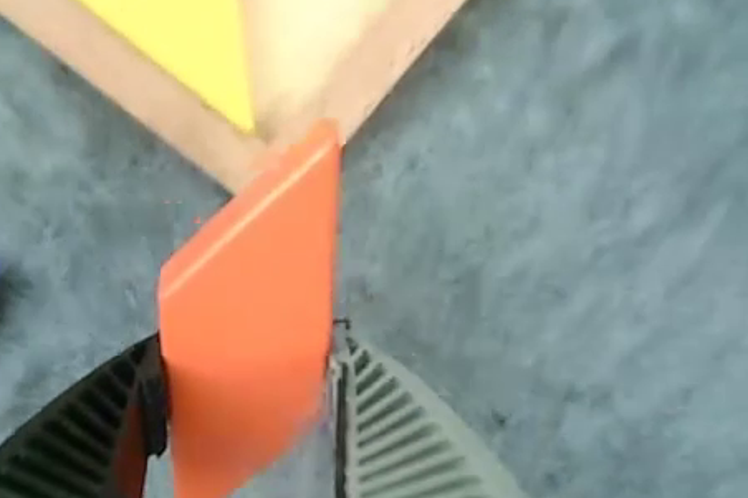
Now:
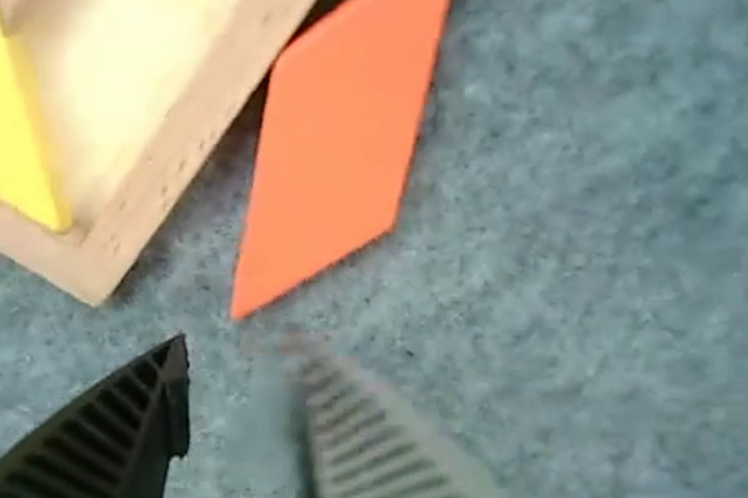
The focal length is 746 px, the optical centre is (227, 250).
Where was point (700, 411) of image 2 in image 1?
out of view
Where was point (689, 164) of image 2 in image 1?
out of view
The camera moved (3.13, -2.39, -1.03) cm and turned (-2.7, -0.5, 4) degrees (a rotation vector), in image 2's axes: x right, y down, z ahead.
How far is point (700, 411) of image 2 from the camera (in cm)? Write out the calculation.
Match in image 1: out of view, so can't triangulate
Depth by eye ~ 15.0 cm
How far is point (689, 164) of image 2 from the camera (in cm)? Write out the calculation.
Match in image 1: out of view, so can't triangulate
Depth by eye ~ 13.1 cm
